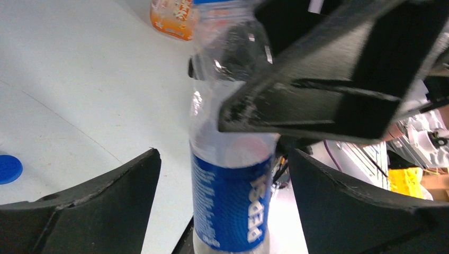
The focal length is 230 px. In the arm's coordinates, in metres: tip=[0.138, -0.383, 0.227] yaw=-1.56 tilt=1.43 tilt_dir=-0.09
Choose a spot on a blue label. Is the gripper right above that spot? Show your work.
Blue label: pixel (231, 190)
Spot straight below the gripper: (222, 154)
Offset right in the picture ≈ -0.012 m (measured in the arm's xy plane; from this camera angle, the point appears right of the landing spot)
Offset up in the picture ≈ -0.030 m
Picture right, in the arm's axes = (cos(yaw), sin(yaw)) = (cos(-1.56), sin(-1.56)) = (0.011, -1.000)
Picture up, in the arm's axes = (-sin(yaw), cos(yaw)) = (1.000, 0.011)
Move = offset right * picture right + offset up * picture up = -0.012 * (0.011, -1.000) + (-0.030) * (1.000, 0.011) = (-0.030, 0.012) m
New position = tip + move = (0.138, -0.383) + (-0.030, 0.012) = (0.108, -0.371) m
Distance to move = sqrt((-0.030)^2 + 0.012^2) = 0.032 m
Lined up (within 0.02 m)? 0.032 >= 0.02, so no
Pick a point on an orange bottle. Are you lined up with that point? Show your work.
Orange bottle: pixel (173, 17)
Spot straight below the gripper: (222, 154)
Offset right in the picture ≈ -0.003 m
Offset up in the picture ≈ 0.333 m
Picture right, in the arm's axes = (cos(yaw), sin(yaw)) = (cos(-1.56), sin(-1.56)) = (0.011, -1.000)
Picture up, in the arm's axes = (-sin(yaw), cos(yaw)) = (1.000, 0.011)
Move = offset right * picture right + offset up * picture up = -0.003 * (0.011, -1.000) + 0.333 * (1.000, 0.011) = (0.333, 0.007) m
New position = tip + move = (0.138, -0.383) + (0.333, 0.007) = (0.471, -0.376) m
Distance to move = sqrt(0.333^2 + 0.007^2) = 0.333 m
Lined up (within 0.02 m)? 0.333 >= 0.02, so no
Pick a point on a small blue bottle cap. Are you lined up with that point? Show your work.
Small blue bottle cap: pixel (11, 168)
Spot straight below the gripper: (222, 154)
Offset right in the picture ≈ -0.135 m
Offset up in the picture ≈ 0.027 m (measured in the arm's xy plane; from this camera angle, the point appears below the landing spot)
Picture right, in the arm's axes = (cos(yaw), sin(yaw)) = (cos(-1.56), sin(-1.56)) = (0.011, -1.000)
Picture up, in the arm's axes = (-sin(yaw), cos(yaw)) = (1.000, 0.011)
Move = offset right * picture right + offset up * picture up = -0.135 * (0.011, -1.000) + 0.027 * (1.000, 0.011) = (0.026, 0.135) m
New position = tip + move = (0.138, -0.383) + (0.026, 0.135) = (0.164, -0.248) m
Distance to move = sqrt(0.026^2 + 0.135^2) = 0.137 m
Lined up (within 0.02 m)? 0.137 >= 0.02, so no
